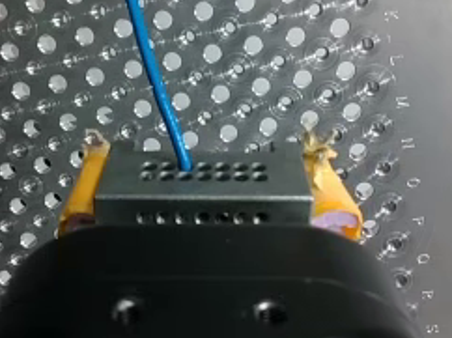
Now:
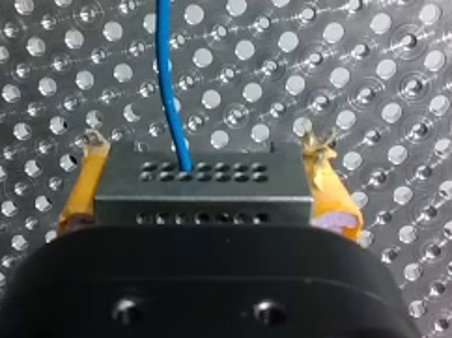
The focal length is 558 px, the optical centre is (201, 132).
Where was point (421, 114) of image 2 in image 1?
[336, 121]
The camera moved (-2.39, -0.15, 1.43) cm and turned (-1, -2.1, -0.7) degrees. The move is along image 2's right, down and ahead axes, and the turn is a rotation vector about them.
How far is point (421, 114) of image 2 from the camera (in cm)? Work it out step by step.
Same point in image 1: (336, 121)
Lens distortion: small
With the camera's turn undone = (336, 121) rotated by (1, 2.1, 0.7) degrees = (358, 113)
Shift in x = 358 - 421 = -63 px
Pixels from centre = 358 - 201 = 157 px
Depth = (focal length * move right - pixels from centre * move ahead) / shift = (558 * (-2.39) - 157 * 1.43) / (-63) = (-1333.62 - 224.51) / (-63) = -1558.13 / (-63) = 24.7 cm
